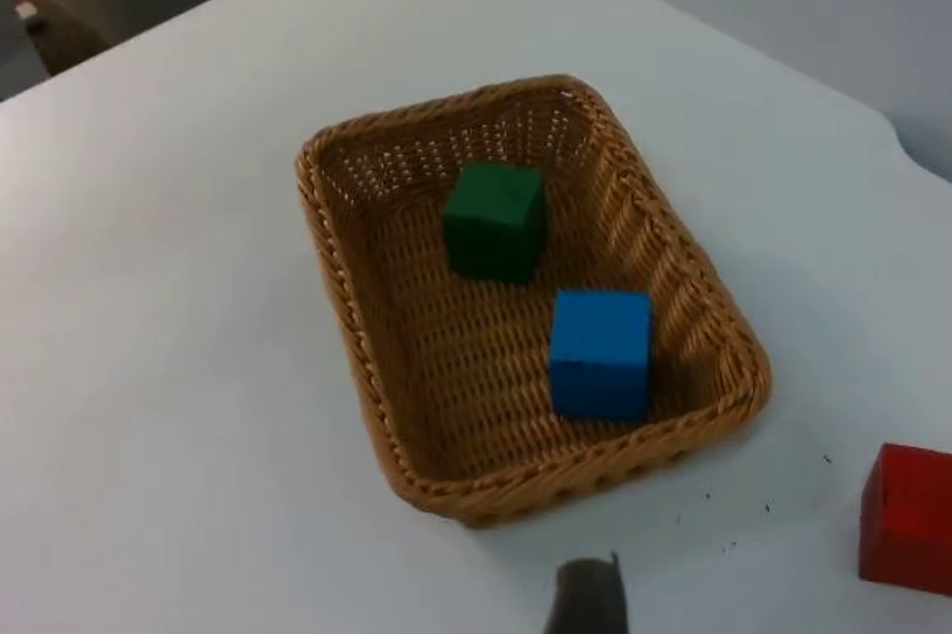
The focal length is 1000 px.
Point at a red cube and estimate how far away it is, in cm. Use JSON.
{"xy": [929, 516], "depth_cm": 45.3}
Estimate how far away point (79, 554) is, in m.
0.518
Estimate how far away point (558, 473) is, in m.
0.457
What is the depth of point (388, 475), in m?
0.463
